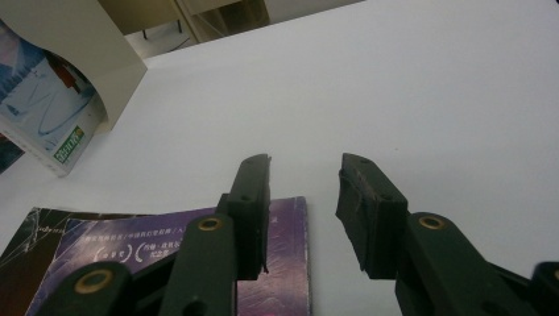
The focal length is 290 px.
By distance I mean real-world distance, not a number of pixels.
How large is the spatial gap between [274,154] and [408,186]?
0.338 ft

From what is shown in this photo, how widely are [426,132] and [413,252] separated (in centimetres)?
16.3

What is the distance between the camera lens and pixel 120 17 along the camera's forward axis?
64.16 inches

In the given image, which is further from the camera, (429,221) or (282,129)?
(282,129)

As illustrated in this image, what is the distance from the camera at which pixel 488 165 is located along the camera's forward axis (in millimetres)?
174

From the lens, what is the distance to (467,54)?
24.1cm

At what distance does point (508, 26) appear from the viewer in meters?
0.248

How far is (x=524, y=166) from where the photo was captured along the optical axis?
167mm

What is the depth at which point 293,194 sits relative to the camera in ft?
0.673

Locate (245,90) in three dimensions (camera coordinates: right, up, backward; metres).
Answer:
(-0.036, 0.074, -0.311)

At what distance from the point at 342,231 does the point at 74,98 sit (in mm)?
330

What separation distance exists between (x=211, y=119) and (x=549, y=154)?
0.867ft

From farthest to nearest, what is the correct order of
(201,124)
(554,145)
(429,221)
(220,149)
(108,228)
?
(201,124), (220,149), (108,228), (554,145), (429,221)

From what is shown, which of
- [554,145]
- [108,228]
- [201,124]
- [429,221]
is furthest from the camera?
[201,124]

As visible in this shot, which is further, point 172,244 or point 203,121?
point 203,121

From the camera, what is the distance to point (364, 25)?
1.054 feet

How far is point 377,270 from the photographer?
7.8 centimetres

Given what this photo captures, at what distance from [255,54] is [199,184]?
193 mm

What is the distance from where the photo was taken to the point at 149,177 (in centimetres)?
26.7

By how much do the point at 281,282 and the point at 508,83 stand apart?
214mm

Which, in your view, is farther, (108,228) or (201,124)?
(201,124)

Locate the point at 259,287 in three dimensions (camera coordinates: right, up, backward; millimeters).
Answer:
(-11, -72, -160)

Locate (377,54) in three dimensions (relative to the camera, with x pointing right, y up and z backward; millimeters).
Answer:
(96, 102, -280)
